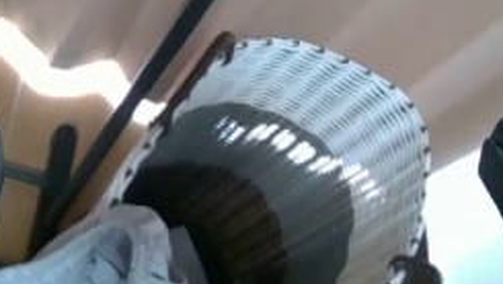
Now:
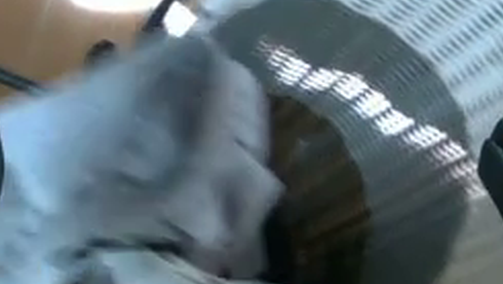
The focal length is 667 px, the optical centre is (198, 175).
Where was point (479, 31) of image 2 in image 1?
[351, 117]
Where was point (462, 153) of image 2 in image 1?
[347, 207]
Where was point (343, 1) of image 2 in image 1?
[247, 102]
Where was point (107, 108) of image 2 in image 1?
[69, 263]
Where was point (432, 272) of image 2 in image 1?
out of view
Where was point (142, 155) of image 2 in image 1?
out of view
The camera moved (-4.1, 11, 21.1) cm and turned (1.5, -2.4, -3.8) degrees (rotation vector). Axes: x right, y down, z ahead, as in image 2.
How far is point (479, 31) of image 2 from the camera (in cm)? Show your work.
In image 1: (351, 117)
Lens distortion: small
Without the rotation = (351, 117) rotated by (-1.5, 2.4, 3.8) degrees = (383, 145)
Parallax in y = 145 - 31 = 114 px
Pixels from centre = 145 - 175 = -30 px
Depth = (focal length * move down - pixels from centre * move ahead) / parallax = (667 * 11 - (-30) * 21.1) / 114 = (7337 - (-633)) / 114 = 7970 / 114 = 69.9 cm
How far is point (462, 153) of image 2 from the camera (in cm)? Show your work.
In image 1: (347, 207)
Lens distortion: small
Without the rotation = (347, 207) rotated by (-1.5, 2.4, 3.8) degrees = (374, 236)
Parallax in x = 374 - 462 = -88 px
Pixels from centre = 374 - 198 = 176 px
Depth = (focal length * move right - pixels from centre * move ahead) / parallax = (667 * (-4.1) - 176 * 21.1) / (-88) = (-2734.7 - 3713.6) / (-88) = -6448.3 / (-88) = 73.3 cm
